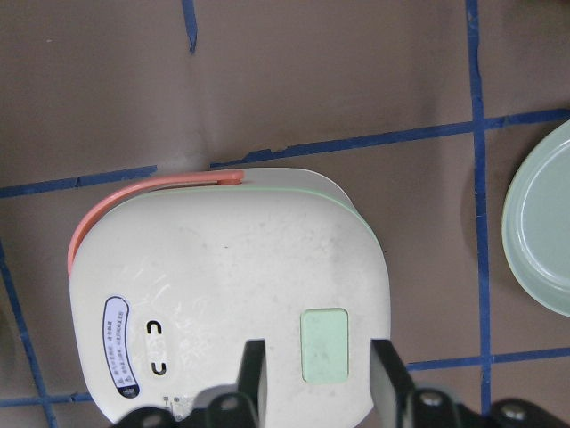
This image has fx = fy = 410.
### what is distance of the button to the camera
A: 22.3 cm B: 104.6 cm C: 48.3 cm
A: 22.3 cm

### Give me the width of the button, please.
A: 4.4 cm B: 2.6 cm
B: 2.6 cm

